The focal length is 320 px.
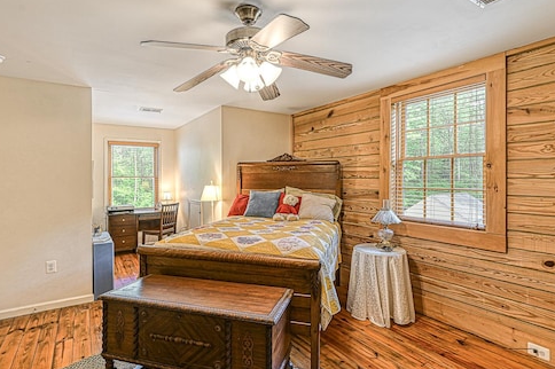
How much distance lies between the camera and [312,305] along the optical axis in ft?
6.61

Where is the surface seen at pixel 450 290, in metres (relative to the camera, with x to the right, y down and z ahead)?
(1.60, 0.99, 2.99)

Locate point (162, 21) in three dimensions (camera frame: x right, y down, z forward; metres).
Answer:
(-0.74, -1.04, 2.01)

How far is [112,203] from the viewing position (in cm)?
600

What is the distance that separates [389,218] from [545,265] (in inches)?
47.0

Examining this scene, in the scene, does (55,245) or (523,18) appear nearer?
(523,18)

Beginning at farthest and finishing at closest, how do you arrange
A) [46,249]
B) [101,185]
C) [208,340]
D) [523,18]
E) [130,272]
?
[101,185] > [130,272] > [46,249] > [523,18] > [208,340]

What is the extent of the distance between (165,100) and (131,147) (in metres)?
2.60

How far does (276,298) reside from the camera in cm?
184

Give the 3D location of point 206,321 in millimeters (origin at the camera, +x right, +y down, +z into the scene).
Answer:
(-377, 728, 1642)

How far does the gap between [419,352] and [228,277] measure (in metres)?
1.64

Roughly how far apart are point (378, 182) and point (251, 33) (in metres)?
2.39

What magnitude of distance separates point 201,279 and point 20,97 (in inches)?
106

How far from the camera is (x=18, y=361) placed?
2260mm

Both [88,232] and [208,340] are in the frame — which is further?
[88,232]

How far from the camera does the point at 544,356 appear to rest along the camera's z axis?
2.40m

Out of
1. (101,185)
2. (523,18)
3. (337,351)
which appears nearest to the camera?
(523,18)

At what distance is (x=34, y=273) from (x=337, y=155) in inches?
144

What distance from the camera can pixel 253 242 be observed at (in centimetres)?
238

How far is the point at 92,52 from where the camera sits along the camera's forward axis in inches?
97.6

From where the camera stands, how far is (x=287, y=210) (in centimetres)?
377

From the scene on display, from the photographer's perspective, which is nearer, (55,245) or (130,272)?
(55,245)

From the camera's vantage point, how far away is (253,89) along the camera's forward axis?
204cm
